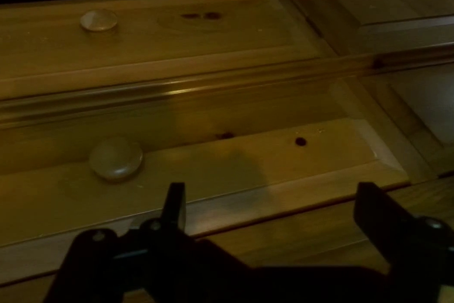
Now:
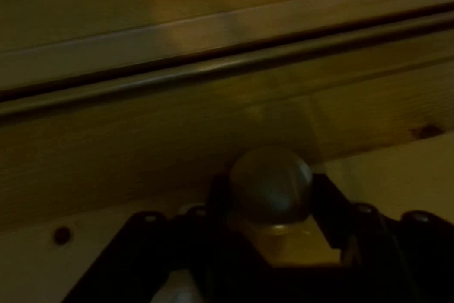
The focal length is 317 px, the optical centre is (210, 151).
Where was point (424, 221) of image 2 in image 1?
on the gripper
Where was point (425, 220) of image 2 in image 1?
on the gripper
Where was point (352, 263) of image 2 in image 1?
on the gripper
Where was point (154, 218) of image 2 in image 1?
on the gripper
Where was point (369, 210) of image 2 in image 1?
on the gripper
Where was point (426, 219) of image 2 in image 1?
on the gripper
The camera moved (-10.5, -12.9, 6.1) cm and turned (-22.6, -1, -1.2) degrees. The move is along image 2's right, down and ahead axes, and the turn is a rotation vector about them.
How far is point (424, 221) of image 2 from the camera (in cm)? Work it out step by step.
Match in image 1: it moves with the camera, so can't triangulate
Depth by eye ≈ 11.4 cm
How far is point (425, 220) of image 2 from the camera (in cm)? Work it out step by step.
Match in image 1: it moves with the camera, so can't triangulate
Depth by eye ≈ 11.5 cm
